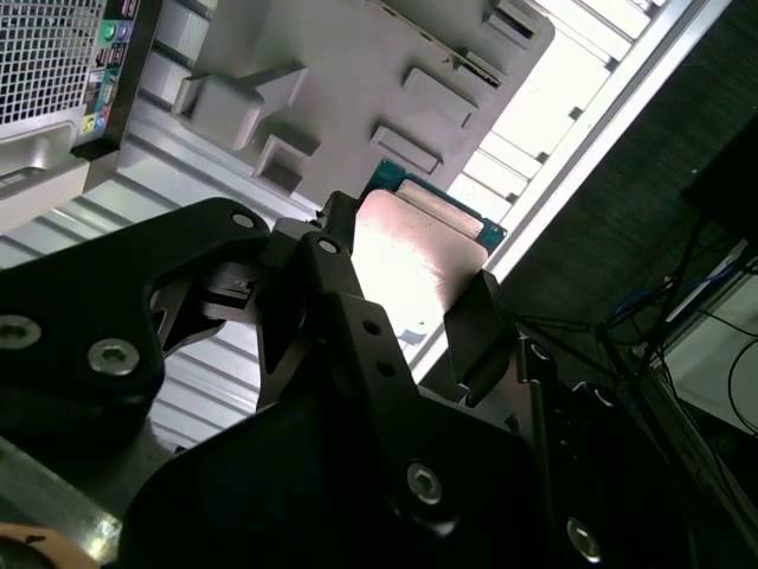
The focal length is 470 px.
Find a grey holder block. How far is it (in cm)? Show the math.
Pixel: (222, 109)
Edges: (238, 79), (245, 146)
Span in pixels = sqrt((245 - 238)^2 + (146 - 79)^2) = 67 px
Physical span: about 3.3 cm
Depth = focal length * physical span / span in pixels = 470 * 3.3 / 67 = 23.1 cm
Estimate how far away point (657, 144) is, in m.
1.12
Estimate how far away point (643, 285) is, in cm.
131.1
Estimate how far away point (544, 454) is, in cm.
8.1
